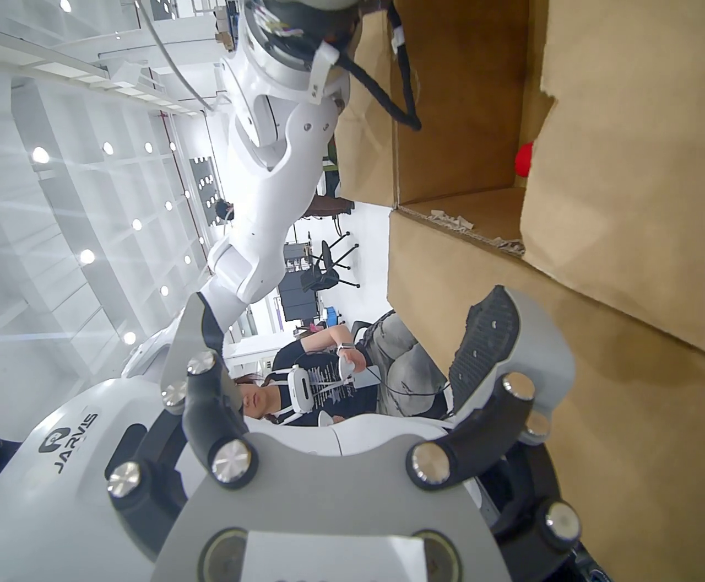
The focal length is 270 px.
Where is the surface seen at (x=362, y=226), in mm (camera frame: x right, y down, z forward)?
(175, -593, 2877)

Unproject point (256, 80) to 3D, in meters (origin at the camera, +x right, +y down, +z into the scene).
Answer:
(-0.061, -0.136, 0.172)

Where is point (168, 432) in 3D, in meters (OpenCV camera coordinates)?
(-0.051, 0.043, 0.072)

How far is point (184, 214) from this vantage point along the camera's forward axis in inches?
233.15

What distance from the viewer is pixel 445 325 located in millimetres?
218

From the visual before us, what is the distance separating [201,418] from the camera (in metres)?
0.065

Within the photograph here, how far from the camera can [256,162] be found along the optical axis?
22.1 cm

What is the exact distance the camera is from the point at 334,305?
14.978ft

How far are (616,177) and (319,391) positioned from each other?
3.613 feet

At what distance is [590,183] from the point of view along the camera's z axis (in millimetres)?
94

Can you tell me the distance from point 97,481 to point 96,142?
5.918 metres

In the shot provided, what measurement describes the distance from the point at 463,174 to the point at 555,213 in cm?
25.4

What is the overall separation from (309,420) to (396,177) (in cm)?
99.6

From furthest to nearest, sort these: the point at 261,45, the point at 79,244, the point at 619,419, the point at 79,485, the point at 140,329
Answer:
the point at 140,329 → the point at 79,244 → the point at 79,485 → the point at 261,45 → the point at 619,419

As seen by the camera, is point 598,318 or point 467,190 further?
point 467,190

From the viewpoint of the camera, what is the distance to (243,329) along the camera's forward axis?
17.639 ft

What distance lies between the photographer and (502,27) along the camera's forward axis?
26.2 cm

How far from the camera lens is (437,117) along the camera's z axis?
0.299 metres

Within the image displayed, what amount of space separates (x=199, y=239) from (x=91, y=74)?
3.425 meters

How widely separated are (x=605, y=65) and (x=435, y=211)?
0.149m

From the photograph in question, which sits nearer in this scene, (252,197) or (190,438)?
(190,438)

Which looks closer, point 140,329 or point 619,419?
point 619,419

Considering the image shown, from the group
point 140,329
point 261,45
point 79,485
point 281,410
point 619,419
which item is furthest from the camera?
point 140,329
